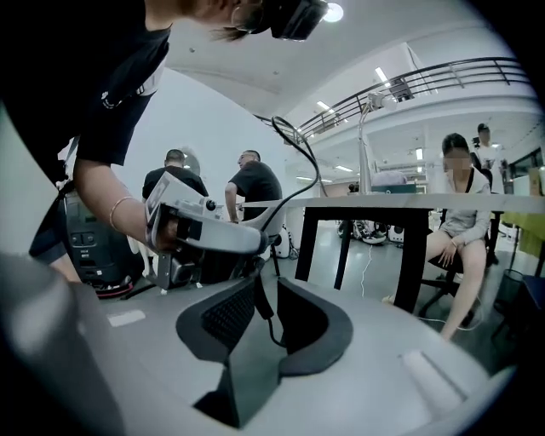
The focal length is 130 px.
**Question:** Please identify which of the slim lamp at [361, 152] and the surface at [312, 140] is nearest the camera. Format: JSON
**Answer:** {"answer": "slim lamp at [361, 152]"}

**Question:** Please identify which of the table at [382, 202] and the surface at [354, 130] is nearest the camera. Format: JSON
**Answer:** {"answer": "table at [382, 202]"}

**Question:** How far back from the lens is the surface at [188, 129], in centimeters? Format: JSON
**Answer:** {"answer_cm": 143.7}

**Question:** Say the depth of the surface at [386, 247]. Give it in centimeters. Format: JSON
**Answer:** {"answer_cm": 160.7}

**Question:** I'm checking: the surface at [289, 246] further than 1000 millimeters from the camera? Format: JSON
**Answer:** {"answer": true}

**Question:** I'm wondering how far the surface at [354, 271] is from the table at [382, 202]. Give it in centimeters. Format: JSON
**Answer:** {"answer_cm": 144.3}

